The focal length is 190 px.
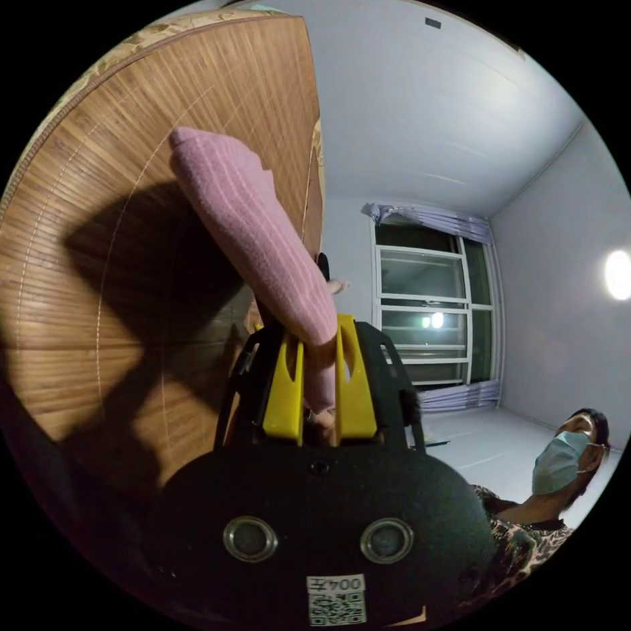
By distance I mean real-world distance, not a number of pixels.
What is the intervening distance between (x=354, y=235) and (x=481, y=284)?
2.202m

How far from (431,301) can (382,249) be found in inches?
39.51

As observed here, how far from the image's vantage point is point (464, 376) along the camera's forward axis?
7.161 feet

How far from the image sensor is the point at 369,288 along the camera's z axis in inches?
92.82

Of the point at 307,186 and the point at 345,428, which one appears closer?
the point at 345,428

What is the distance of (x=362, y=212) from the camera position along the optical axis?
8.187ft

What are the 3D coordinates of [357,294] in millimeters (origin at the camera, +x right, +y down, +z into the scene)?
(529, -259, 2350)

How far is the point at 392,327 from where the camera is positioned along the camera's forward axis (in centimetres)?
237.9

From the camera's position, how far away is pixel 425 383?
2.244 m

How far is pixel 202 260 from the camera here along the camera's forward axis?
190 mm

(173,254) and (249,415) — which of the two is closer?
(249,415)

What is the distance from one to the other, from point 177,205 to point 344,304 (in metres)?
2.258

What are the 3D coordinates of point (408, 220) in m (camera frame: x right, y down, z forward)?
(1.424, -1.463, 2.501)

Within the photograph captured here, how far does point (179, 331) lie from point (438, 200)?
333.7 centimetres

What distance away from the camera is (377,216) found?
2493mm

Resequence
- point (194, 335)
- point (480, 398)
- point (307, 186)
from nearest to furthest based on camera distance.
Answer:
point (194, 335) → point (307, 186) → point (480, 398)

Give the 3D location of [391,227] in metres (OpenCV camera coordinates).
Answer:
(1.165, -1.356, 2.596)

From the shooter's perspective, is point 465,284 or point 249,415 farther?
point 465,284

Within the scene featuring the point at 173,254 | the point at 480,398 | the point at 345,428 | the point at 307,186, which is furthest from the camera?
the point at 480,398

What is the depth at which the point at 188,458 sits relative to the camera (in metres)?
0.159

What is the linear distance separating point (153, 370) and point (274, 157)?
0.516 meters

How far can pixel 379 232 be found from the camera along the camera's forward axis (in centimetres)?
259.0

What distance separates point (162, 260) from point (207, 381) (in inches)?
6.30
